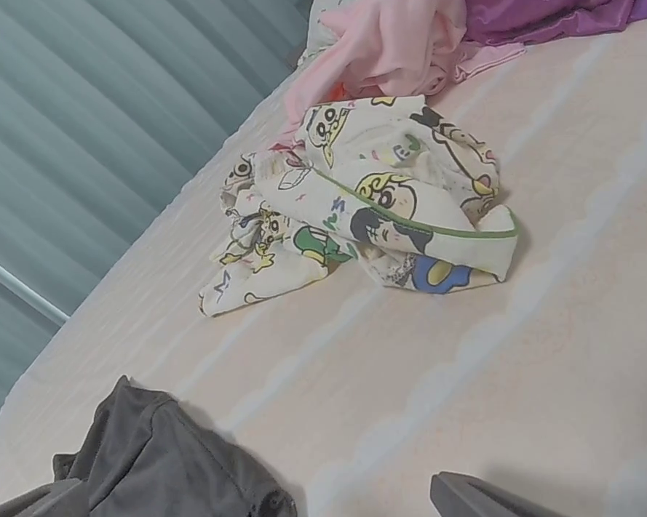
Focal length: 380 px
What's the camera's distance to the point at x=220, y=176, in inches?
31.0 inches

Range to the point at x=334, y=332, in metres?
0.208 metres

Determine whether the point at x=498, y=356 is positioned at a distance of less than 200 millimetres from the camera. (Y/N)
Y

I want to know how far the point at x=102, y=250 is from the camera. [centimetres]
138.2 centimetres

